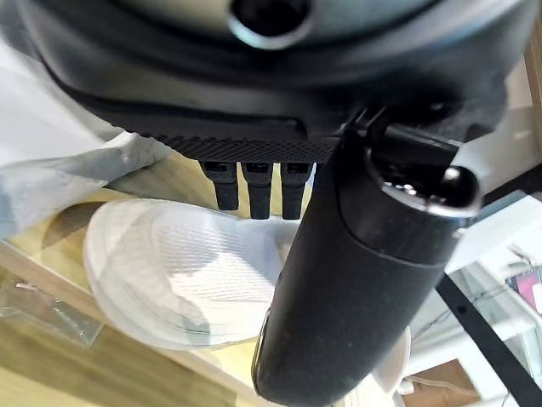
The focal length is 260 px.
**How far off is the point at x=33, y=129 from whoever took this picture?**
~15.2 centimeters

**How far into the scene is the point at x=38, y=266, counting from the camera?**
~10.4 centimeters

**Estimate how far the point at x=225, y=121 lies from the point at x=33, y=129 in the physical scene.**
~15.8 centimeters

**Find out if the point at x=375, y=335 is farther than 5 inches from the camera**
no

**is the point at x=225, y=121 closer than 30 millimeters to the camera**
no

